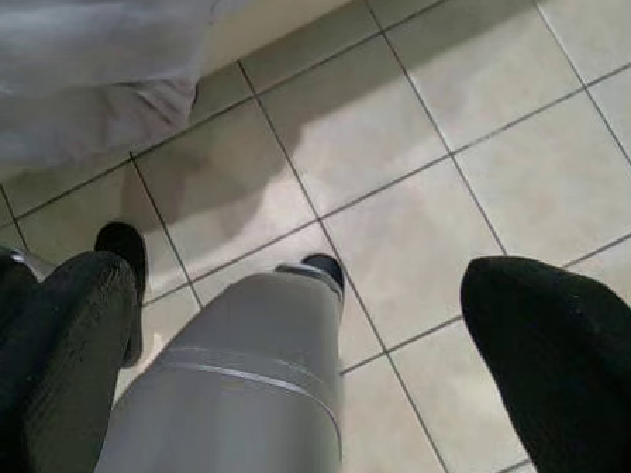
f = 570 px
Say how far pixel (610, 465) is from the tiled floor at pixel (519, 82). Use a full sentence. The Euclidean distance from pixel (610, 465) to the tiled floor at pixel (519, 82) measures 71.6 centimeters.
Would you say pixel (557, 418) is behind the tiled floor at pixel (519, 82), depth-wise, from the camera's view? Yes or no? no
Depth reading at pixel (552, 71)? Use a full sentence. In camera coordinates, pixel (552, 71) has a depth of 71.8 centimeters.
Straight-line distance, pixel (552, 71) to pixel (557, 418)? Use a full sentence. The 3D distance between pixel (552, 71) and pixel (557, 418) comes to 72.5 centimeters.
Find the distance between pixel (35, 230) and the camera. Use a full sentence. Pixel (35, 230) has a depth from the camera of 70.5 centimeters.
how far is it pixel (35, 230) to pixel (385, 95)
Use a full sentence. The segment joining pixel (35, 230) and pixel (385, 95) has a length of 47.6 centimeters.
